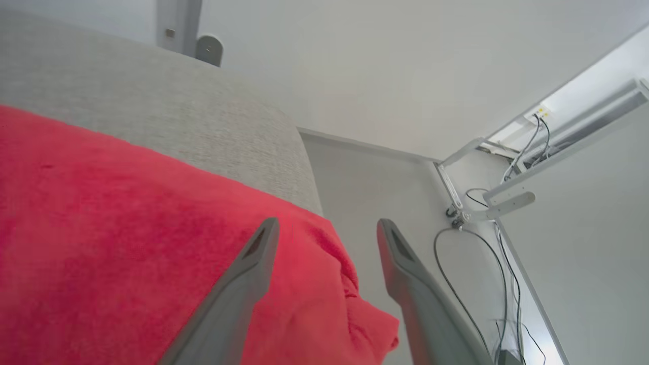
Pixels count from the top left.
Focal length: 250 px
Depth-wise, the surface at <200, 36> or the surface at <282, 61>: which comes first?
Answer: The surface at <200, 36> is closest.
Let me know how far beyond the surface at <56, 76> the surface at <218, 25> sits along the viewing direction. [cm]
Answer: 21.3 centimetres behind.
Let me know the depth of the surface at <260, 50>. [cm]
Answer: It's roughly 45.6 centimetres from the lens.
